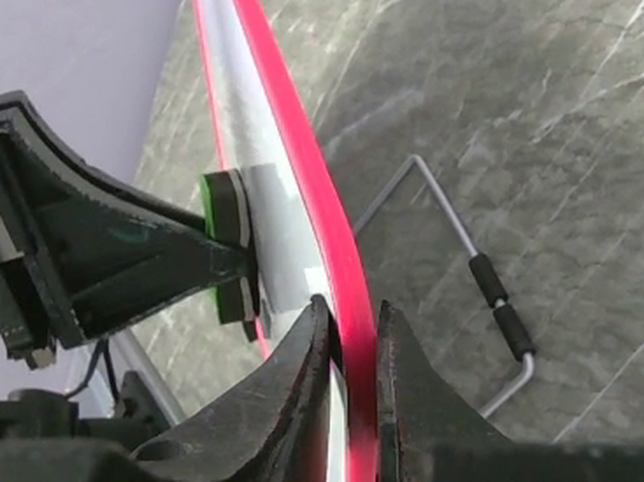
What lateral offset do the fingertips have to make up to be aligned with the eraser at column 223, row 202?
About 2.6 in left.
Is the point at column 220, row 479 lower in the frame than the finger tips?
Yes.
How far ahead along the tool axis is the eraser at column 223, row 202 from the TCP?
Something like 5.0 in.
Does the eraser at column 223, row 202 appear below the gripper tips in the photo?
No.
